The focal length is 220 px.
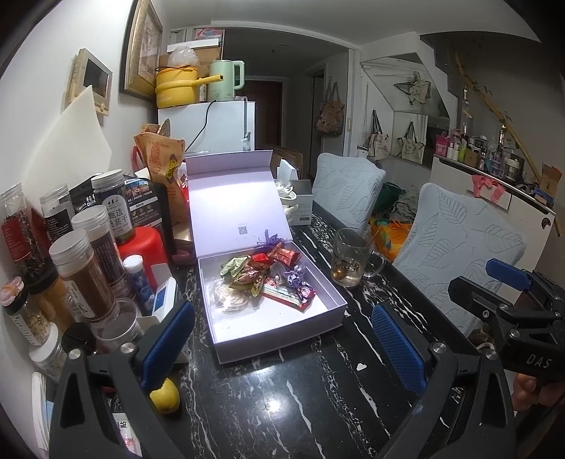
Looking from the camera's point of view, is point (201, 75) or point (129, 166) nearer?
point (129, 166)

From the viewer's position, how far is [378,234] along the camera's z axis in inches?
63.04

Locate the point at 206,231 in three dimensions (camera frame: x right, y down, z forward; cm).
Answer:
(-16.7, -1.7, 46.4)

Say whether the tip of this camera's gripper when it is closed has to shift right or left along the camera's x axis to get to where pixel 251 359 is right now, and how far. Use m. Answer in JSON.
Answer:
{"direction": "left", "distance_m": 0.046}

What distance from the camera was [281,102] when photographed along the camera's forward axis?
3.485 metres

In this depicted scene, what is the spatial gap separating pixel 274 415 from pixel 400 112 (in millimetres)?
2799

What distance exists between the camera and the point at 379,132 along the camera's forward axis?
193.5 centimetres

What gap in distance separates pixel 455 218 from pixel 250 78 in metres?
3.966

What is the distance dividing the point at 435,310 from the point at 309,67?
339.8 centimetres

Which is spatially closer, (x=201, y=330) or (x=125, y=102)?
(x=201, y=330)

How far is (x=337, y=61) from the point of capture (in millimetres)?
1767

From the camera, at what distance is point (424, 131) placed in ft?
6.866

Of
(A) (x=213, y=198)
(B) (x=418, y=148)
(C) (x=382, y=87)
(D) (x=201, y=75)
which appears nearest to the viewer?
(A) (x=213, y=198)

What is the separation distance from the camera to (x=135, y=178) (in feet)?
1.195

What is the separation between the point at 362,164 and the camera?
0.882 metres

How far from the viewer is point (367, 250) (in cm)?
40.8

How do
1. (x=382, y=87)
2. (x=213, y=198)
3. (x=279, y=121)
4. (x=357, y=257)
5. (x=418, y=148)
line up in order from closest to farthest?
(x=357, y=257) → (x=213, y=198) → (x=382, y=87) → (x=418, y=148) → (x=279, y=121)

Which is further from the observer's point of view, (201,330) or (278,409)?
(201,330)

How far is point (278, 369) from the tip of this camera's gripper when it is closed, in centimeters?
22.9

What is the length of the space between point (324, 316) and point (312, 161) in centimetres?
316.7

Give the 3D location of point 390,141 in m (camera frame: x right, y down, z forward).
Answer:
(1.234, -1.113, 2.065)

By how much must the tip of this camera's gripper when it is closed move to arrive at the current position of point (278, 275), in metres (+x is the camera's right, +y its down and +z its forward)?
(-0.005, 0.040, 0.306)

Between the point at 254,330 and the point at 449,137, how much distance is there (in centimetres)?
202.1

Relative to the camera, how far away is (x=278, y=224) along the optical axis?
1.706ft

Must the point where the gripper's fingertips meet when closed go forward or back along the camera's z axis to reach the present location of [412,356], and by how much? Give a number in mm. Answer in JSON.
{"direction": "back", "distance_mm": 64}

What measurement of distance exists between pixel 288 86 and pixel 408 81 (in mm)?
2283

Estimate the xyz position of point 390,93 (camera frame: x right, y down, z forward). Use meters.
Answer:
(1.216, -1.621, 1.794)
